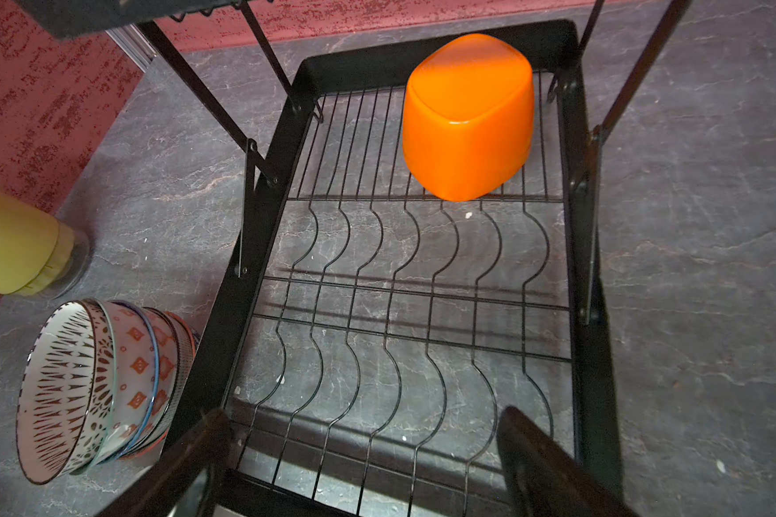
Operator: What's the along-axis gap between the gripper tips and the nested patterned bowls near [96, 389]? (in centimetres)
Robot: 7.4
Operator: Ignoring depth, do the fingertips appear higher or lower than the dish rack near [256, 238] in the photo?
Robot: lower
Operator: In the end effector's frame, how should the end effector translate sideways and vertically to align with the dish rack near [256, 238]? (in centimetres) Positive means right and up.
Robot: (-9.8, -3.1)
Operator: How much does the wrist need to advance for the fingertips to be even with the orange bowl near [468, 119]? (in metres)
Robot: 0.176
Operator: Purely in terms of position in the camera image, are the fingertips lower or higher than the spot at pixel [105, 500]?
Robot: higher
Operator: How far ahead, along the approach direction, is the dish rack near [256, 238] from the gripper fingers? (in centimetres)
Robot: 21.2
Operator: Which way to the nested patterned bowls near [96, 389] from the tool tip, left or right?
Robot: left
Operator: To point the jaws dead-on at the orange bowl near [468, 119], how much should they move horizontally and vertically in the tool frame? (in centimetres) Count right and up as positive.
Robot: (8.3, 7.3)
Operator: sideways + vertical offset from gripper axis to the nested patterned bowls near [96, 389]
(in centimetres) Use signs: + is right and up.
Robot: (-16.5, -6.9)
